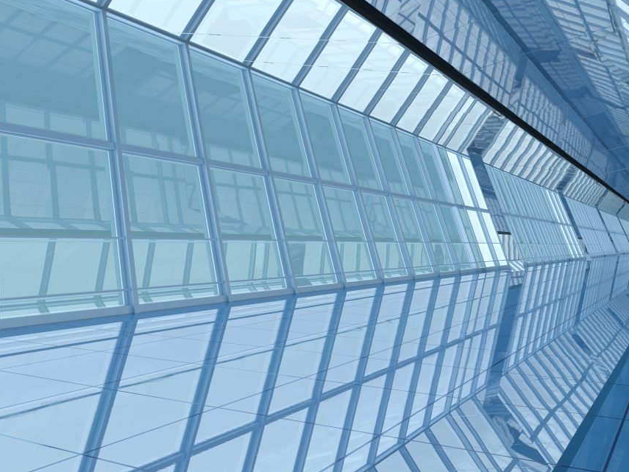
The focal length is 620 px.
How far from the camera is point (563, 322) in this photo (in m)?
8.15

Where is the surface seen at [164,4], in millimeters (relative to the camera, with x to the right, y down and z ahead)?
(-2164, -3208, 8411)

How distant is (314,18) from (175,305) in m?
4.52

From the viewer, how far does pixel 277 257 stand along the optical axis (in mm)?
40950

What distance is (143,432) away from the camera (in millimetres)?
3482

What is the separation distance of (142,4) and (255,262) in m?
34.0

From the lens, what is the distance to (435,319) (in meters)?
8.33

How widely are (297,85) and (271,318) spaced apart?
24.4 ft

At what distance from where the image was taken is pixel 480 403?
414 centimetres

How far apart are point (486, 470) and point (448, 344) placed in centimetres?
340

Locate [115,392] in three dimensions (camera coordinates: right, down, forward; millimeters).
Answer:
(-1232, 921, 4316)

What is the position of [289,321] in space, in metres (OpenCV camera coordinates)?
(-0.30, 0.96, 8.04)

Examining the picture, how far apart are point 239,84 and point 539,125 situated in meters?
34.5

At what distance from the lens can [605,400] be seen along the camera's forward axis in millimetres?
4225

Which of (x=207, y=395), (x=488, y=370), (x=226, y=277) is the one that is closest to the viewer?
(x=207, y=395)

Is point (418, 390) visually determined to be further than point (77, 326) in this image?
No

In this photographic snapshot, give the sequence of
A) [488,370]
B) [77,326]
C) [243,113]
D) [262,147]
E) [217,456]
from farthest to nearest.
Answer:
[243,113] → [262,147] → [77,326] → [488,370] → [217,456]

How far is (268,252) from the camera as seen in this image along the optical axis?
4154 cm

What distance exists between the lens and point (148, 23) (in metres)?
9.97

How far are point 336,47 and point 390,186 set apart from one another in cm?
2887

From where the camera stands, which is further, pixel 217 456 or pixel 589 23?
pixel 589 23

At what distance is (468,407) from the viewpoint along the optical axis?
403 centimetres

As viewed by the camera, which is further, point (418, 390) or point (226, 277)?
point (226, 277)
